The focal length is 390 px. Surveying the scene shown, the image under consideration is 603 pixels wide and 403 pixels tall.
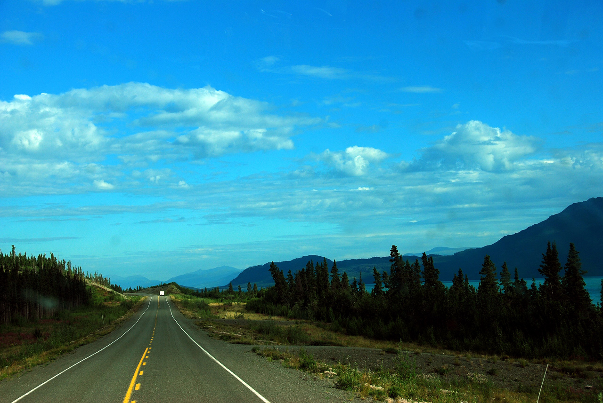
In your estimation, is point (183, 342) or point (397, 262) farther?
point (397, 262)

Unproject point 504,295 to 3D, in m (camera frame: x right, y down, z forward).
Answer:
(32.19, 14.95, 61.94)

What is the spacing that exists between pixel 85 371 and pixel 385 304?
49.2 meters

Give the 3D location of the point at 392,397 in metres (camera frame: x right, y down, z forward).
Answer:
(2.94, 6.34, 12.63)

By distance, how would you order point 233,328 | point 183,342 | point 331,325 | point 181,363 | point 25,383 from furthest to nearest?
1. point 331,325
2. point 233,328
3. point 183,342
4. point 181,363
5. point 25,383

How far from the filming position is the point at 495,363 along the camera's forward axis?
101ft

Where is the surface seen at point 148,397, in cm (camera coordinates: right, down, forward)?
(-491, 628, 1250)

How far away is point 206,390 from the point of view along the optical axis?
523 inches

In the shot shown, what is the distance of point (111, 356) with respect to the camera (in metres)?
23.8

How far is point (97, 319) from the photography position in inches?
2874

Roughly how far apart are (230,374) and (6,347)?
4028cm

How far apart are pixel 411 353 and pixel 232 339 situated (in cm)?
1552

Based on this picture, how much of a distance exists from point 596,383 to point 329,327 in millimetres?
41381

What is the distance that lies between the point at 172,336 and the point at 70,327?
95.4 feet

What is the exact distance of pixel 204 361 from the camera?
20281mm

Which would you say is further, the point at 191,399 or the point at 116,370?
the point at 116,370

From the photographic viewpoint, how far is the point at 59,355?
2728 cm

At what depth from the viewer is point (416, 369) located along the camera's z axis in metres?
26.1

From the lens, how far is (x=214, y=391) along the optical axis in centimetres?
1309

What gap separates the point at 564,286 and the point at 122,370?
5974 centimetres

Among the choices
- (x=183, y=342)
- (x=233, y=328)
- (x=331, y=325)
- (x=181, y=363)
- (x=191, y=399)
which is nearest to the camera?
(x=191, y=399)

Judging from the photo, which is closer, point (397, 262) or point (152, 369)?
point (152, 369)

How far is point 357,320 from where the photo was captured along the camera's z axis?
6166 centimetres
